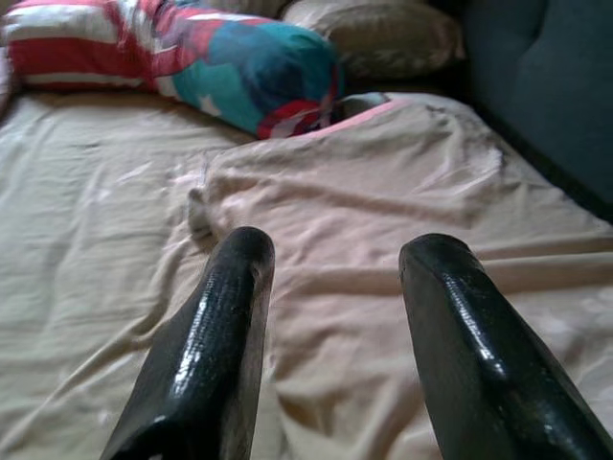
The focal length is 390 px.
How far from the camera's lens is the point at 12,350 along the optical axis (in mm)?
434

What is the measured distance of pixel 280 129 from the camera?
0.699 m

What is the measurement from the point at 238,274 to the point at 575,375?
0.304 meters

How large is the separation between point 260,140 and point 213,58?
167 mm

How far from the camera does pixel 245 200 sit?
0.490m

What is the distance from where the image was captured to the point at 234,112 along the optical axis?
28.50 inches

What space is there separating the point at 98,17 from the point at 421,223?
33.87 inches

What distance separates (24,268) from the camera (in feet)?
1.725

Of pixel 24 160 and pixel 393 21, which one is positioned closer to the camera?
pixel 24 160

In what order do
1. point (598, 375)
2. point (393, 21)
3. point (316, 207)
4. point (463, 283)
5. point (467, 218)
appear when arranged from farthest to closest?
point (393, 21) > point (316, 207) > point (467, 218) > point (598, 375) > point (463, 283)

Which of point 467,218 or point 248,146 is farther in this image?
point 248,146

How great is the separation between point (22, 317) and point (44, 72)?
0.713 m

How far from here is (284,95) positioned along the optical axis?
0.655 m

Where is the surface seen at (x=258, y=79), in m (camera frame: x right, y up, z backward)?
(-0.092, 0.256, -0.648)

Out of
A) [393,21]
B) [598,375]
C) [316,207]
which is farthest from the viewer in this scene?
[393,21]

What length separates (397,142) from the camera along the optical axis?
53.2cm

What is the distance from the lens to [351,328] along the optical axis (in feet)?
1.082

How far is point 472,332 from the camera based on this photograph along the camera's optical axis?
0.065m

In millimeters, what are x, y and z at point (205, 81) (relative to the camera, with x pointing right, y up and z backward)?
(-204, 283, -730)

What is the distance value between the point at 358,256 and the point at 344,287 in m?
0.047

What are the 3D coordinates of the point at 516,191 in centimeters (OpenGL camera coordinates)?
(23.4, 4.6, -44.3)

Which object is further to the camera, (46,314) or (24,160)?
(24,160)

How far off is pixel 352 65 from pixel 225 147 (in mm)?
349
